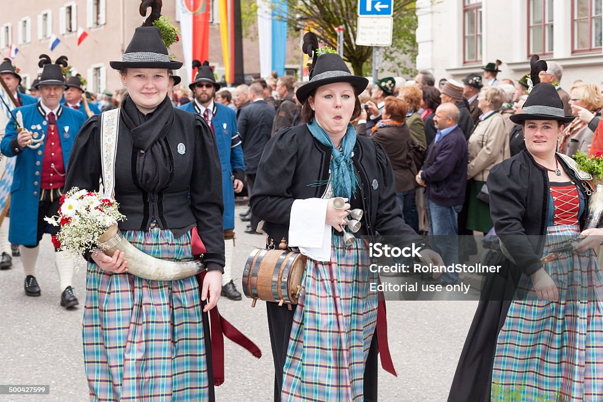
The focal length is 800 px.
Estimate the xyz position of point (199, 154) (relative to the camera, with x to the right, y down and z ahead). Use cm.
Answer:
(-47, -22, 372)

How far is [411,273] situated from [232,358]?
2.23 meters

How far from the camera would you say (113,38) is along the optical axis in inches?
1458

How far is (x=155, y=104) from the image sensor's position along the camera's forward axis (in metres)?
3.60

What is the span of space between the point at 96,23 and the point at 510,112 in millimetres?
33931

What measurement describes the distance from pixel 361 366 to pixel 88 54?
38.8m

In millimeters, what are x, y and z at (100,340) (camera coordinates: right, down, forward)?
(-893, 623, 3559)

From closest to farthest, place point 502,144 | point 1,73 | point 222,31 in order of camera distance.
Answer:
point 502,144
point 1,73
point 222,31

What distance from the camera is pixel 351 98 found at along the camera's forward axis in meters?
3.70

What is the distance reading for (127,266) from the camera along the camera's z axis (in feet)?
11.4

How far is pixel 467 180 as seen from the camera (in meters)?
8.35

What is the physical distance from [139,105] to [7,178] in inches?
168

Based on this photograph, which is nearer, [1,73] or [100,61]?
[1,73]

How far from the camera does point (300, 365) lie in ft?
11.7

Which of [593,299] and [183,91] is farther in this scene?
[183,91]

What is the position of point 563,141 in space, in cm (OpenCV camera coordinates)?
(243, -55, 741)

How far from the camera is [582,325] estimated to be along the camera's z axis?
3871mm

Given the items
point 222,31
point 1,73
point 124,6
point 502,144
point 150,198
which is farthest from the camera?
point 124,6

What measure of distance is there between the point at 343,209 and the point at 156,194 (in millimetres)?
842

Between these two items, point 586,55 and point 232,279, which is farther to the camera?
point 586,55

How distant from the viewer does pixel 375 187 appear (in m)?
3.74

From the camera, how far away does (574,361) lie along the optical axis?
3873 mm

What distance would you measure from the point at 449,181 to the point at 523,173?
4.00m
